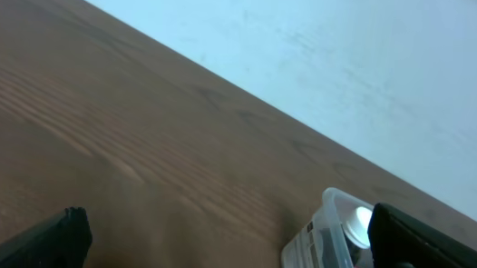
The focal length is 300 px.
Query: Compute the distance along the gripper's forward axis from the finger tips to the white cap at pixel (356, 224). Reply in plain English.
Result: The forward offset of the white cap at pixel (356, 224) from the gripper's fingertips along the gripper's axis is 11.5 centimeters.
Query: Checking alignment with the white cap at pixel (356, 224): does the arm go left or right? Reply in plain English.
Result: With respect to the fingers, the white cap at pixel (356, 224) is located on the right.
